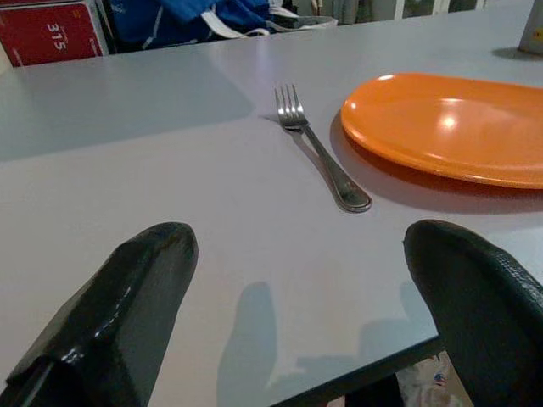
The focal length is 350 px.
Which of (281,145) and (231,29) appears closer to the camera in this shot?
(281,145)

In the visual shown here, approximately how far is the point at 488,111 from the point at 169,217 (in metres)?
0.303

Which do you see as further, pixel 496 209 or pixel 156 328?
pixel 496 209

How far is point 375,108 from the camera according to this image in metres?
0.321

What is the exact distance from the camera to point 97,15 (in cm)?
67.1

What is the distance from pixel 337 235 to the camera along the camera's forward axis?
0.190 metres

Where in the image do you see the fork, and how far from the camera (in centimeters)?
(321,153), 25.9 centimeters

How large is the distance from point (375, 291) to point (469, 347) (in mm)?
84

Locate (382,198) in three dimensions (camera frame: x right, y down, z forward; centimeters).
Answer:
(6.8, -0.2, 21.6)

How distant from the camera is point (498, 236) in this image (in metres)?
0.186

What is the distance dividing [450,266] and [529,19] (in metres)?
0.606

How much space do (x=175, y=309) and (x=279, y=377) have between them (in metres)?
0.062

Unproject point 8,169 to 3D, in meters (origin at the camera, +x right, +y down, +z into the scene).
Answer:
(-0.209, -0.026, 0.267)

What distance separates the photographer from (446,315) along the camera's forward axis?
8.3 centimetres

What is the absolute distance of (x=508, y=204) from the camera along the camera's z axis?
8.15 inches

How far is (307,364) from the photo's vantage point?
0.132 meters

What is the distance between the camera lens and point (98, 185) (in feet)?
0.789

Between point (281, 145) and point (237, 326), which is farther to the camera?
point (281, 145)
